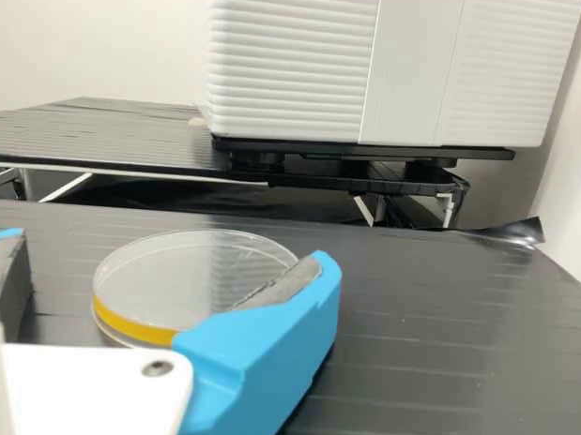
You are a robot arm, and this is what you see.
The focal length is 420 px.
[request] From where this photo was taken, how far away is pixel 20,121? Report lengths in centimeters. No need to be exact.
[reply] 62 centimeters.
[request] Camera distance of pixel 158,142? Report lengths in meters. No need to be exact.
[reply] 0.56 meters.
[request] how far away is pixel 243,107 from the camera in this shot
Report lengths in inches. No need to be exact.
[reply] 15 inches.
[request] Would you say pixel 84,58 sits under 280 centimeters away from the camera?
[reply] Yes.
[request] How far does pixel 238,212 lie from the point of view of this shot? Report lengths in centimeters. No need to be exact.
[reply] 84 centimeters.
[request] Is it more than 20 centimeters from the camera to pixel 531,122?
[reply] Yes.
